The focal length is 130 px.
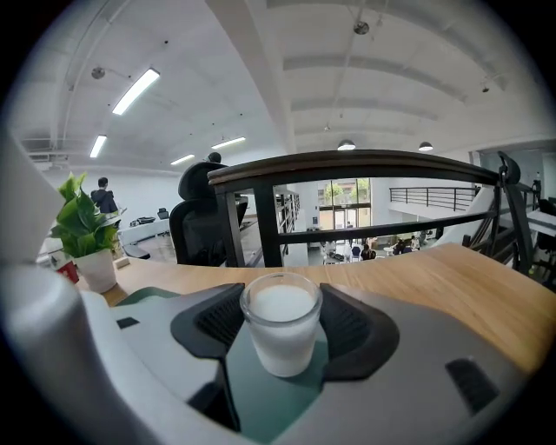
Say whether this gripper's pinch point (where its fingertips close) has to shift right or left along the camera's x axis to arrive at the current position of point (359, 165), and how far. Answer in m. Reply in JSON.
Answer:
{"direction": "right", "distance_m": 0.224}

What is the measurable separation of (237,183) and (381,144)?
25.496 feet

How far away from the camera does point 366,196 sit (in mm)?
7175

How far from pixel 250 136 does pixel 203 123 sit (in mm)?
1835

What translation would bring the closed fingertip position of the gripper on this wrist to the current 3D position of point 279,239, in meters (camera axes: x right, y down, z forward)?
(0.004, 0.000, 0.279)

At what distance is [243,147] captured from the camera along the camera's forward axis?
477.9 cm

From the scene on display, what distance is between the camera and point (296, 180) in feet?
1.154

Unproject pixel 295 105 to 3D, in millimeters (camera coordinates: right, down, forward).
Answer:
(444, -3368, 3083)

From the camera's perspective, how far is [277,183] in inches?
14.12

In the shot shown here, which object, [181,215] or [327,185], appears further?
[327,185]

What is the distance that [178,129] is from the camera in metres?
3.201

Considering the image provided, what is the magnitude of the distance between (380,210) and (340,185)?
2943 mm

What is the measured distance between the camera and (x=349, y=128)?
4211 millimetres

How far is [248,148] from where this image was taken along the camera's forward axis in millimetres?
4771

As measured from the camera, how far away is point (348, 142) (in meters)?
3.046

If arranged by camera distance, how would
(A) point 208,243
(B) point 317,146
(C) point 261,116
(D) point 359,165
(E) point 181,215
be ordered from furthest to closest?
(B) point 317,146 > (C) point 261,116 > (A) point 208,243 > (E) point 181,215 > (D) point 359,165

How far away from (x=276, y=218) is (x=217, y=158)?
1.853m

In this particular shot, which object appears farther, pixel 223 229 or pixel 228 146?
pixel 228 146

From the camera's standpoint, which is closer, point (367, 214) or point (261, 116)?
point (261, 116)

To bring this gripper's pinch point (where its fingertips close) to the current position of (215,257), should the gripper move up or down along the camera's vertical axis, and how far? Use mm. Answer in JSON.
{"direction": "down", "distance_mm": 152}

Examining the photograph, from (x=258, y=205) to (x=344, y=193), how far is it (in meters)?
8.099

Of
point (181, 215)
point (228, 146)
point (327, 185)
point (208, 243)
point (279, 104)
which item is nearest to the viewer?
point (181, 215)

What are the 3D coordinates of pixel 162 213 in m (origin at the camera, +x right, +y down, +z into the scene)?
(-4.745, -0.331, 4.230)

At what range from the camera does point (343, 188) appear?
724.6cm

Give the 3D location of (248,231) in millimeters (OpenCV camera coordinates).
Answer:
(-142, 44, 566)

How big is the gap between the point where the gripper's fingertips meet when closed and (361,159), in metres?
0.375

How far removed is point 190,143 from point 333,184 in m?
7.449
